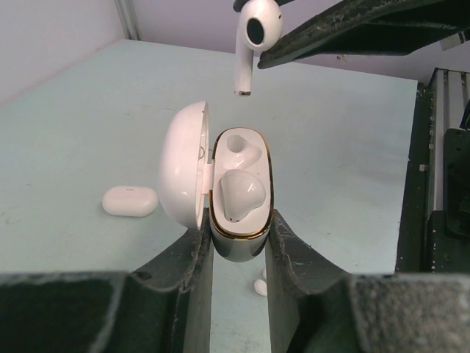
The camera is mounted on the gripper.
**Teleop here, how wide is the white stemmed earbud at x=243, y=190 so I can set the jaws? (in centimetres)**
Best guess: 1.5cm.

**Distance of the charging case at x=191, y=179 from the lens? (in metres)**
Somewhere near 0.099m.

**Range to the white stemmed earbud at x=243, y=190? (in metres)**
0.107m or so.

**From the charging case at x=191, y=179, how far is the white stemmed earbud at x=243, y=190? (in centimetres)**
Looks like 1.8cm.

